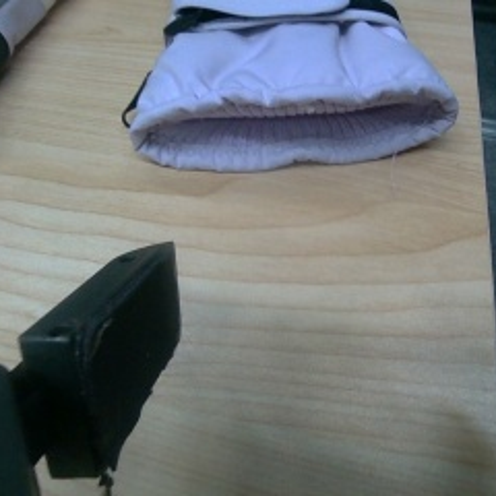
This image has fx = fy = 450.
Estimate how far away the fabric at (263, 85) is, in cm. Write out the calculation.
True span ≈ 10.7 cm
Opposite edges: (145, 85), (447, 85)
Apparent span = 447 - 145 = 302 px
Distance from the camera = focal length · true span / apparent span = 450 · 10.7 / 302 = 15.9 cm
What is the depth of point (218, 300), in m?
0.133
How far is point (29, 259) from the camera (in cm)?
14.1
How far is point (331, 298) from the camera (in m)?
0.135
